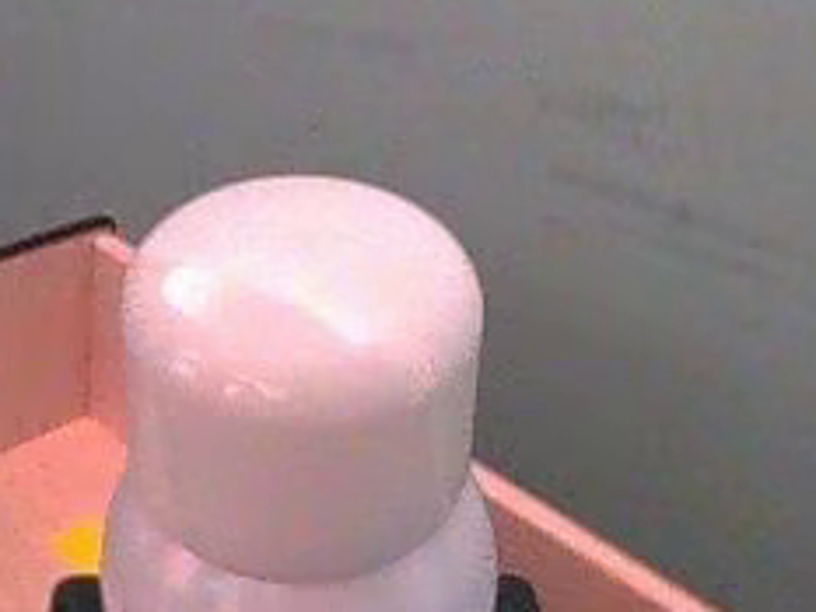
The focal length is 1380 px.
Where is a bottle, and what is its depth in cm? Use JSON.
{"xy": [295, 568], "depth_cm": 12.0}
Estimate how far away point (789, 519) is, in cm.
31.5
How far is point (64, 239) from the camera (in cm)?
33.2
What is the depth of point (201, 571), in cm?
12.4
